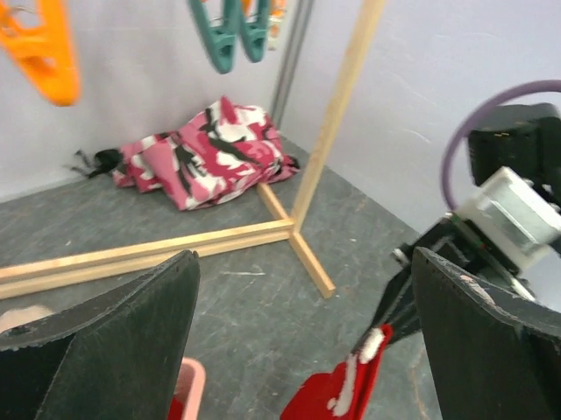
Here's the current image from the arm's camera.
Depth estimate for the spot at <29, 241>, please. Report lengths in mm.
551mm, roughly.
The spot at <512, 311> and the spot at <280, 32>: which one is nearer to the camera?
The spot at <512, 311> is nearer.
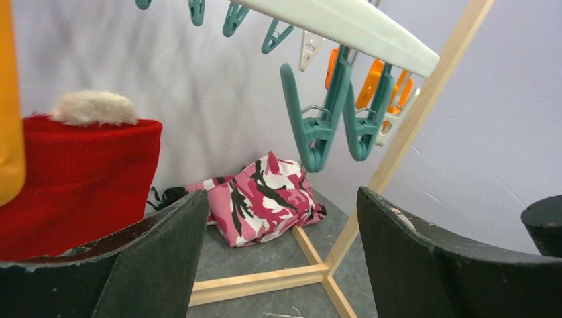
Depth estimate for the spot at <162, 291>, please. Report lengths in mm.
92mm, roughly.
The spot at <175, 31> and the spot at <484, 103>: which one is nearer to the camera?
The spot at <175, 31> is nearer.
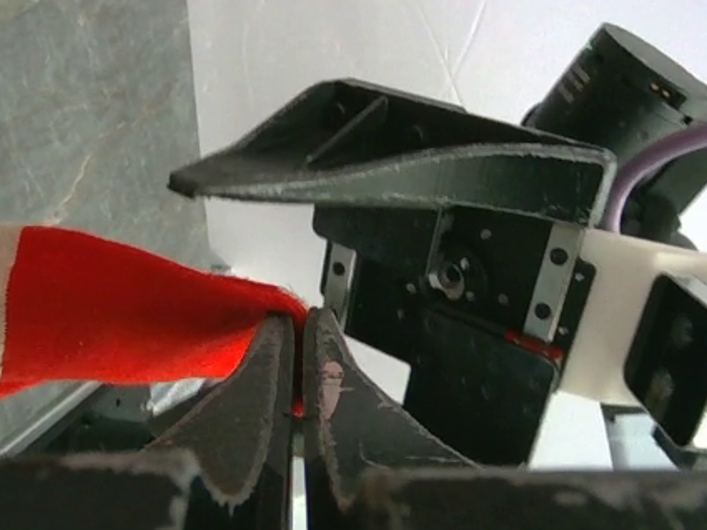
Depth estimate for the spot at <421, 344>, please. Report lengths in mm.
264mm, roughly.
The spot at <371, 160> and the spot at <629, 205>: which one is nearer to the camera?
The spot at <371, 160> is nearer.
